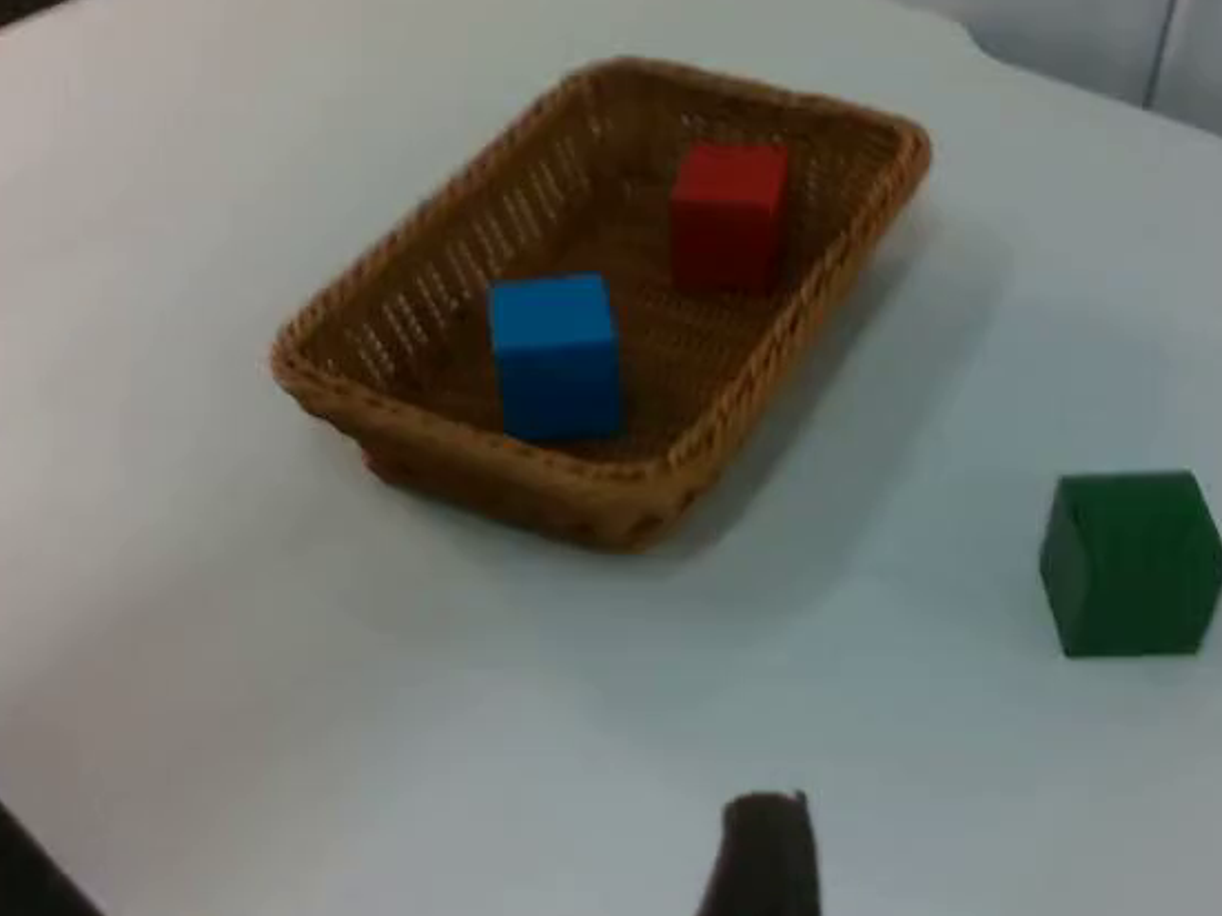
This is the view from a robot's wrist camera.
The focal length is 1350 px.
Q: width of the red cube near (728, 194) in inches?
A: Around 2.0 in
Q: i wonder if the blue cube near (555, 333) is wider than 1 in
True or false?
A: True
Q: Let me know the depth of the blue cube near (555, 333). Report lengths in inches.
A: Around 21.6 in
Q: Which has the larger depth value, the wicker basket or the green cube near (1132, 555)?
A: The wicker basket
